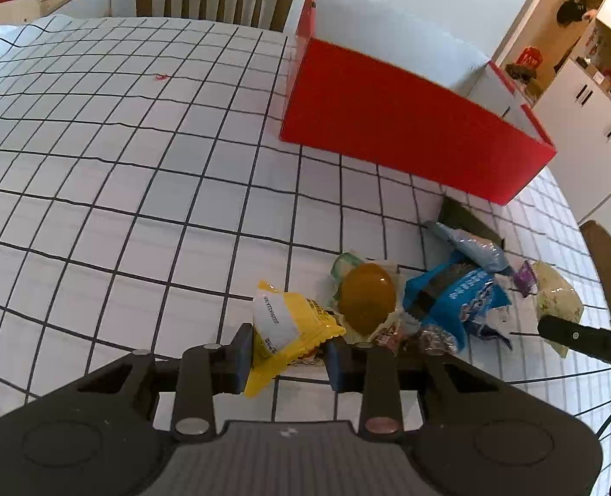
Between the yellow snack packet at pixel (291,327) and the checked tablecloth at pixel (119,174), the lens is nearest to the yellow snack packet.
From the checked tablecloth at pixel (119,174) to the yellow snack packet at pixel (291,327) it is 19.1 cm.
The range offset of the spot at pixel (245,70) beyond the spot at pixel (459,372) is 25.8 cm.
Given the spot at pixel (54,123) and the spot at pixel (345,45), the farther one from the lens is the spot at pixel (345,45).
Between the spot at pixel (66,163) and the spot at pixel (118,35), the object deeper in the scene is the spot at pixel (118,35).
